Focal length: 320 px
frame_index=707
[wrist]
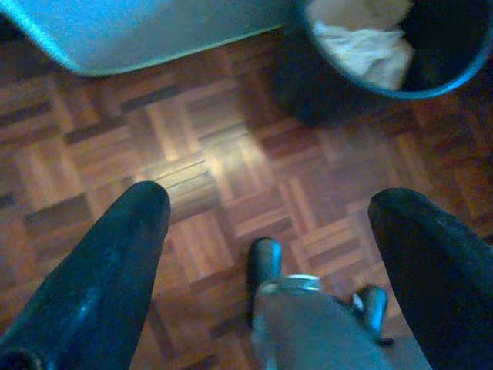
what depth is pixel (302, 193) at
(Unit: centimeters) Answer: The depth of pixel (302, 193) is 63.5 centimetres.
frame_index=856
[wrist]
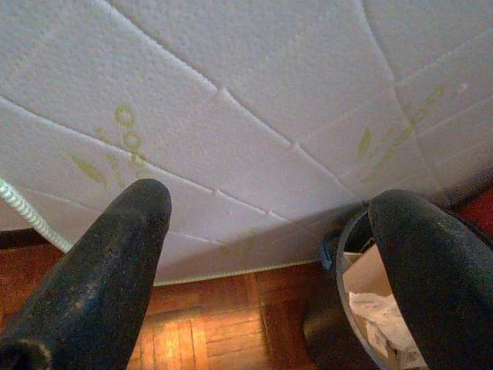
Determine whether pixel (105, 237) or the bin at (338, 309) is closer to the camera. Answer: Looking at pixel (105, 237) and the bin at (338, 309), what sits nearer the lens is pixel (105, 237).
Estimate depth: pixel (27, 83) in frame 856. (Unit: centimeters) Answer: The picture puts pixel (27, 83) in frame 856 at a depth of 18.4 centimetres.
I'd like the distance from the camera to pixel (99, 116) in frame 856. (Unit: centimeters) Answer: Pixel (99, 116) in frame 856 is at a depth of 21.5 centimetres.
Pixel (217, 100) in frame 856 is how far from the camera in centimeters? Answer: The camera is separated from pixel (217, 100) in frame 856 by 22.0 centimetres.
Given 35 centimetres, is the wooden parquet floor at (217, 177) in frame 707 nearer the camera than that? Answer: no
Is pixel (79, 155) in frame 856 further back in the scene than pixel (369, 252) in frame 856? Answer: no
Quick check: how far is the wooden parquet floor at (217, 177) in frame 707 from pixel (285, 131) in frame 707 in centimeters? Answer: The real-world distance between the wooden parquet floor at (217, 177) in frame 707 and pixel (285, 131) in frame 707 is approximately 17.1 centimetres.
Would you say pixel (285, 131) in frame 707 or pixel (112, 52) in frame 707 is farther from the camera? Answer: Comparing pixel (112, 52) in frame 707 and pixel (285, 131) in frame 707, the more distant object is pixel (285, 131) in frame 707.
